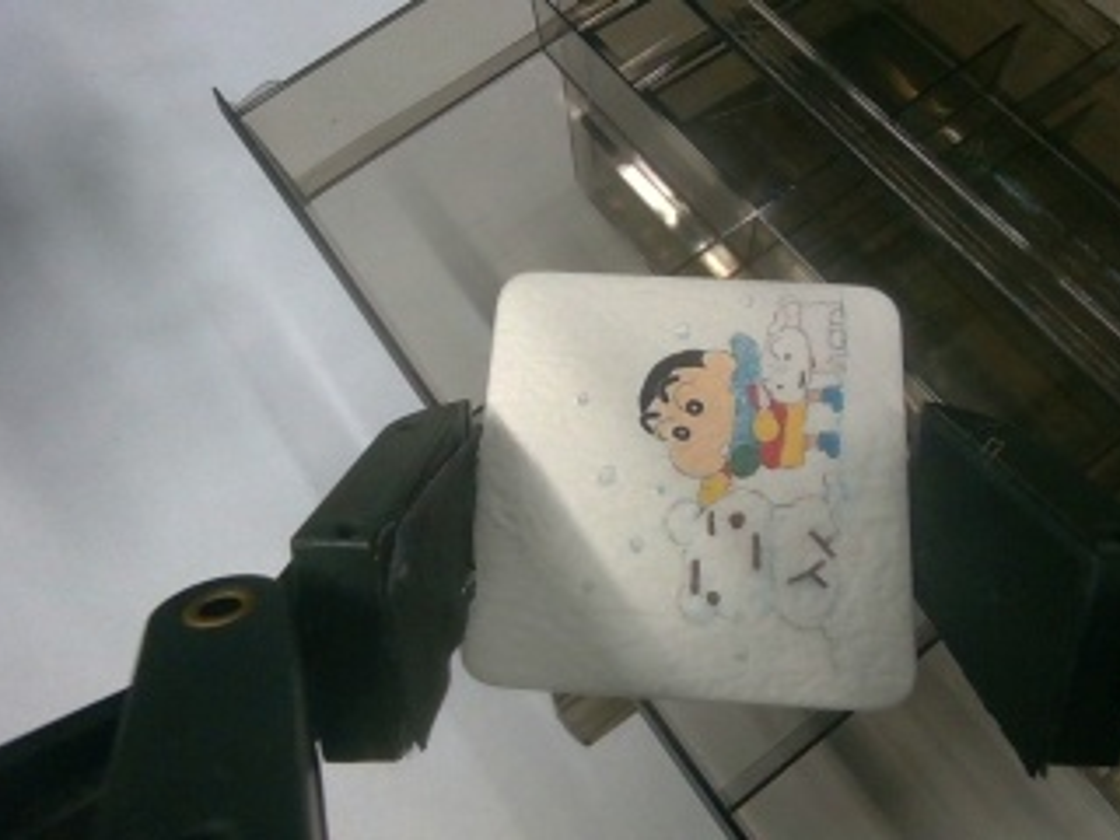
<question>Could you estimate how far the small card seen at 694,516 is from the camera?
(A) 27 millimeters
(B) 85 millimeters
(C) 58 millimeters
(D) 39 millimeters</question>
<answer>B</answer>
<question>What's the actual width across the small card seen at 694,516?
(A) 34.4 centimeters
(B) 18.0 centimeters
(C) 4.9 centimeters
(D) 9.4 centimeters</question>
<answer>C</answer>
